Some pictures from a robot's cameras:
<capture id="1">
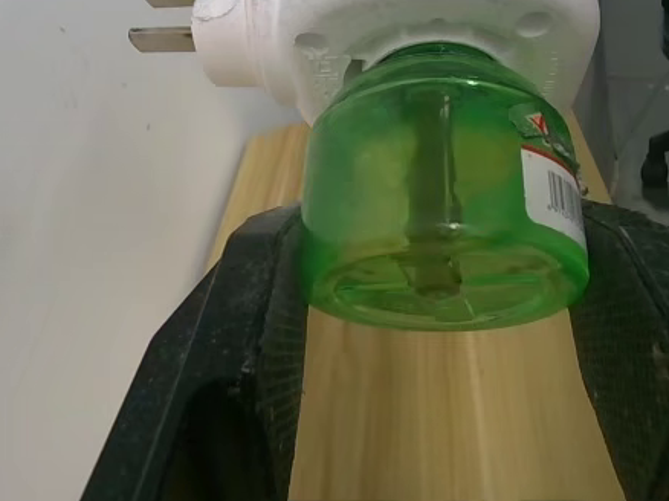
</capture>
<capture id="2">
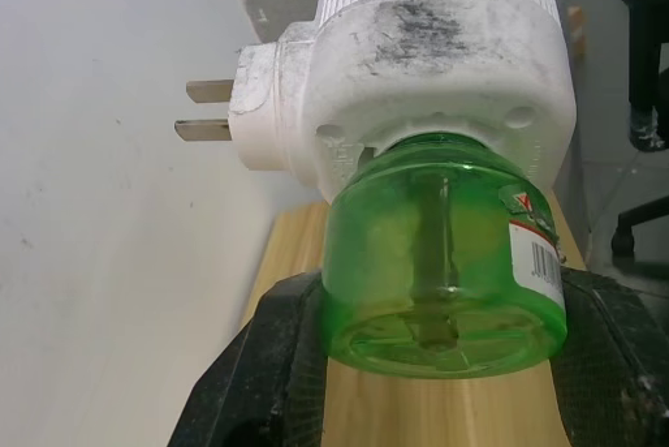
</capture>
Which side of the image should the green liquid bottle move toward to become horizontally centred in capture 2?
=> Left.
